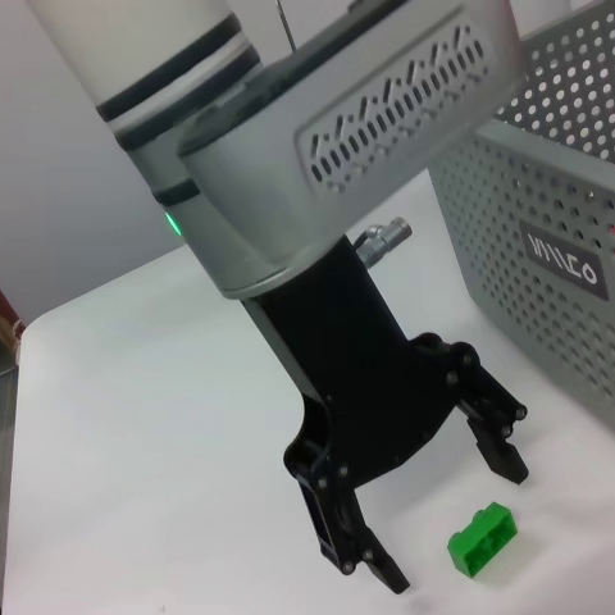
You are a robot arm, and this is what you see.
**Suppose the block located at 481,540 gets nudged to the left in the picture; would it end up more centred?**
Yes

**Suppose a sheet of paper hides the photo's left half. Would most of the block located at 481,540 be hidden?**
No

